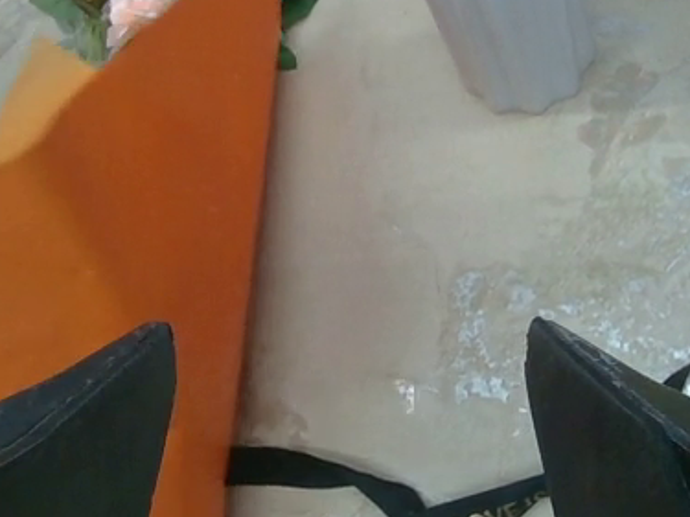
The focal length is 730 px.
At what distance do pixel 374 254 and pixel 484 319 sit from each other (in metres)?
0.081

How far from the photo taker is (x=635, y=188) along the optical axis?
0.399 m

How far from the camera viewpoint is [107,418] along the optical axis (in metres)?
0.109

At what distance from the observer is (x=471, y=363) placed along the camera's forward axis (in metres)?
0.404

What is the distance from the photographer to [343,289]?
450 mm

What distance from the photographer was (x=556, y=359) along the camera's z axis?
0.126 metres

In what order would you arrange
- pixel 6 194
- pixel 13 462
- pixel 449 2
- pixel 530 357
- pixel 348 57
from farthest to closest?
1. pixel 348 57
2. pixel 449 2
3. pixel 6 194
4. pixel 530 357
5. pixel 13 462

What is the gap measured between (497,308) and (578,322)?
0.045 m

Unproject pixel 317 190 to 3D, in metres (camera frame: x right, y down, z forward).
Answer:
(-0.018, -0.045, 0.479)

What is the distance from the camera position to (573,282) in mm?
397

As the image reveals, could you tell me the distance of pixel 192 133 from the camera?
1.300ft

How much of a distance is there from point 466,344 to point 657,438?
1.073 feet

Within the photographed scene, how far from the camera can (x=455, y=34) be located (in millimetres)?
376

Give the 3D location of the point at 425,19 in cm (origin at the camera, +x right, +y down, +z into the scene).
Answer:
(5.5, -16.3, 48.8)

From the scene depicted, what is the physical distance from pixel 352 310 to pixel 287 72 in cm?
18.7

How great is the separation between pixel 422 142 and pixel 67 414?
38.7cm

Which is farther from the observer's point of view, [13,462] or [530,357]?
[530,357]

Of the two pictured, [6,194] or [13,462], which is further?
[6,194]

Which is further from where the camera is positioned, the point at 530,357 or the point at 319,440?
the point at 319,440

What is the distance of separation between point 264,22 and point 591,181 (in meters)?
0.230

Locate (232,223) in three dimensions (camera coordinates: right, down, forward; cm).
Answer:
(-6.7, -2.1, 43.4)

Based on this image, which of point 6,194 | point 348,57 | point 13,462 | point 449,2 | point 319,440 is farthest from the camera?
point 348,57

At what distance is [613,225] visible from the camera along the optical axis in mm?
397
